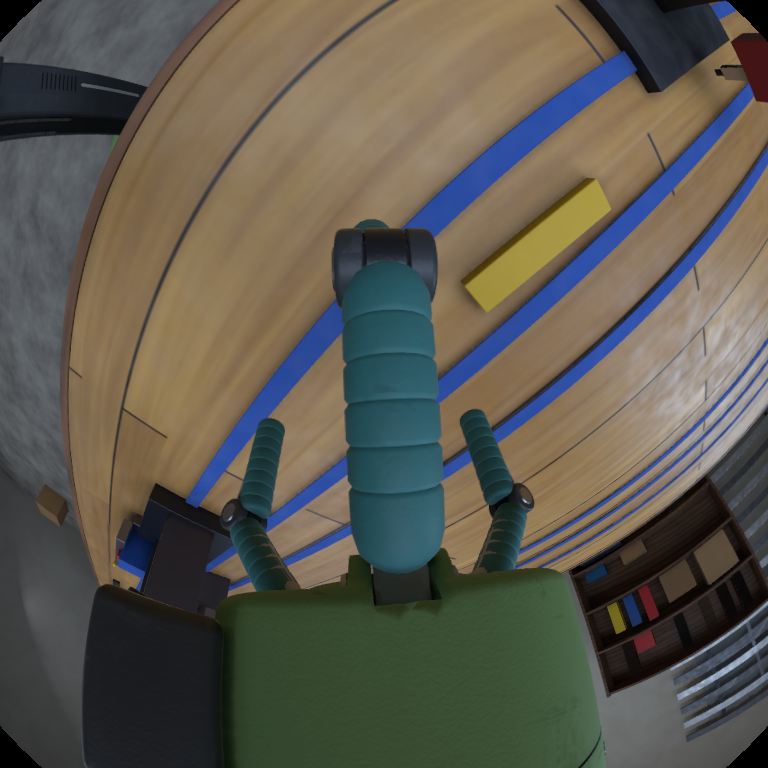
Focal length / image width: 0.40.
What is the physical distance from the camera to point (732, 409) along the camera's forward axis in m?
0.503

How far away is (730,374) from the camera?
1.358ft

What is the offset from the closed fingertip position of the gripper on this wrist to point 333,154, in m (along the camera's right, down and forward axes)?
(-0.039, -0.195, 0.085)

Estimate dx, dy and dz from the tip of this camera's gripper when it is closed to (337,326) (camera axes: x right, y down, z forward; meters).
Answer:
(-0.042, -0.055, 0.178)

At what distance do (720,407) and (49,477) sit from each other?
4952mm

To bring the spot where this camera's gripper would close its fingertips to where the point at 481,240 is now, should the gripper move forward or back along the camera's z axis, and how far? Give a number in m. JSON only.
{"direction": "forward", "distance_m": 0.139}

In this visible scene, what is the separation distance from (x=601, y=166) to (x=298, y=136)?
0.306 metres

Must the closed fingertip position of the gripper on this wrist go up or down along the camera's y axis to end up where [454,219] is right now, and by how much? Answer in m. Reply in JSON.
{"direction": "up", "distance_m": 0.150}

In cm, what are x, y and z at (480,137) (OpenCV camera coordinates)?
(8.7, -22.3, 20.9)

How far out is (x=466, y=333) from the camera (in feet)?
1.083

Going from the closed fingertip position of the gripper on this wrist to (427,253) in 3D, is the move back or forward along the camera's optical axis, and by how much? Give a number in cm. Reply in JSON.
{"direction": "back", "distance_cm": 8.7}

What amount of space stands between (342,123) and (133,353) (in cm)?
36.0

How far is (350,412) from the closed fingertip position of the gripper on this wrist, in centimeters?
9.0

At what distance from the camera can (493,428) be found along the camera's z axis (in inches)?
16.60

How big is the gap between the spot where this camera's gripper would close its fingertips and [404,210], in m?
0.196

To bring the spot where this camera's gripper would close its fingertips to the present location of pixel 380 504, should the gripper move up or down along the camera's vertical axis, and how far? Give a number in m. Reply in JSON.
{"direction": "down", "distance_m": 0.019}

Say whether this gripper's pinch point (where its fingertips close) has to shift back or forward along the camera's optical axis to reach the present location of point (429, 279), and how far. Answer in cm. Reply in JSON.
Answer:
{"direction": "back", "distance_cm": 8.6}

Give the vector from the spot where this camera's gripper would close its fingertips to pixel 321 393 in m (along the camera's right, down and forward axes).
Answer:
(-0.070, 0.015, 0.235)

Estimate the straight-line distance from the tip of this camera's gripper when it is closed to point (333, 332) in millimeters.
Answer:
194

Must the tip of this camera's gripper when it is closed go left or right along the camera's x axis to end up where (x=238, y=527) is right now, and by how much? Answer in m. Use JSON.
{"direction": "left", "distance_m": 0.050}
